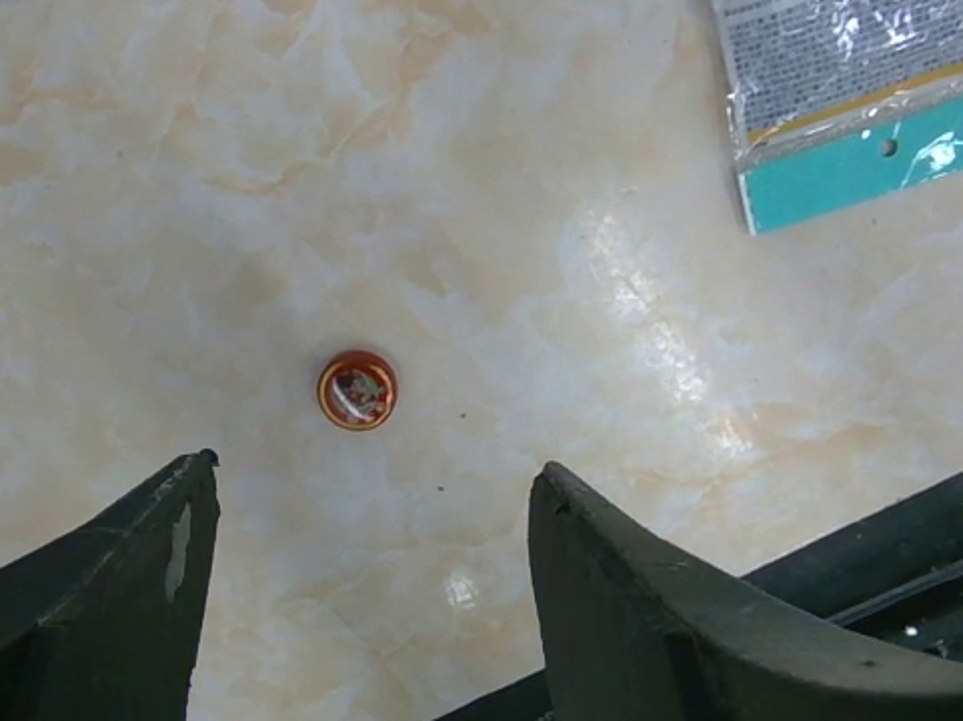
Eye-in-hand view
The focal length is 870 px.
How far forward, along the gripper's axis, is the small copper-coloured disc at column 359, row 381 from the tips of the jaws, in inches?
3.8 in
